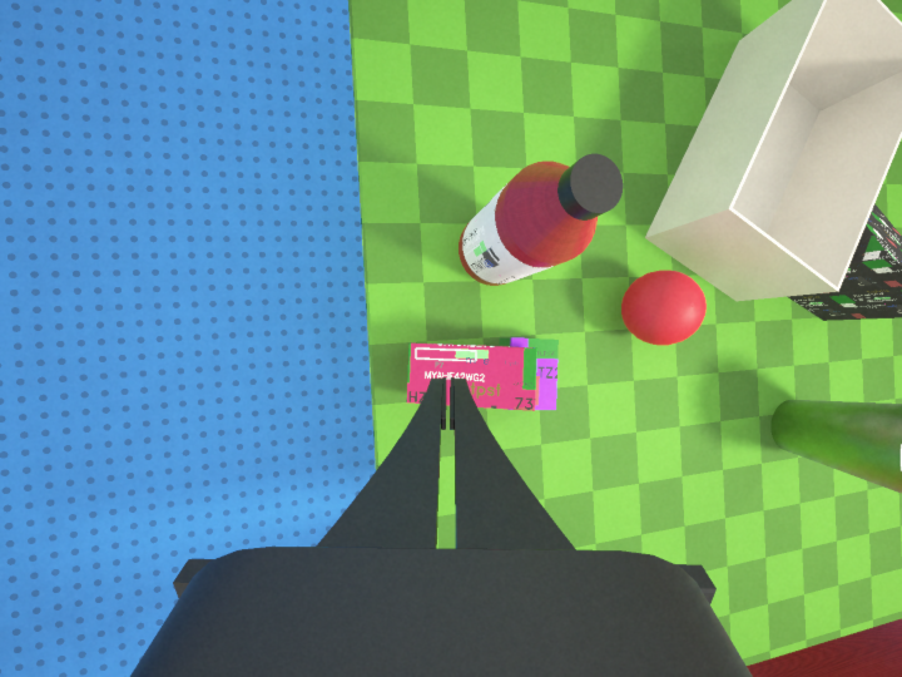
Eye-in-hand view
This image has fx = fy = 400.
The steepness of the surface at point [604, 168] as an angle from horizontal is 0°.
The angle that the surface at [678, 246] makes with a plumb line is 0°.
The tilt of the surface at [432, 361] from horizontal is 23°.
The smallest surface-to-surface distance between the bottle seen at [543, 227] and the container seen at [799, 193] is 4.9 in.
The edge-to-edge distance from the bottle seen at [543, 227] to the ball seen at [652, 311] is 3.6 in.
